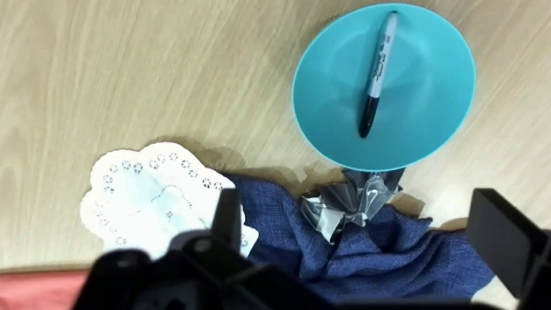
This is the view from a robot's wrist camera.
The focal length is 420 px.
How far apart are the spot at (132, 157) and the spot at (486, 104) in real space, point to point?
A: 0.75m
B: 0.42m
B
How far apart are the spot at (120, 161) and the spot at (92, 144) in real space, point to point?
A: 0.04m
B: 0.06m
A
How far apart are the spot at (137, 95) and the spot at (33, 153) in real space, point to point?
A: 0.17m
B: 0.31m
A
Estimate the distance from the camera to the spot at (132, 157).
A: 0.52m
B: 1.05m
A
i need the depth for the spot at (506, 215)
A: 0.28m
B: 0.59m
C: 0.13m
C
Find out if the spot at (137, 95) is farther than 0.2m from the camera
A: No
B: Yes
B
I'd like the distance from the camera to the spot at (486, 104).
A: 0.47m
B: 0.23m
A
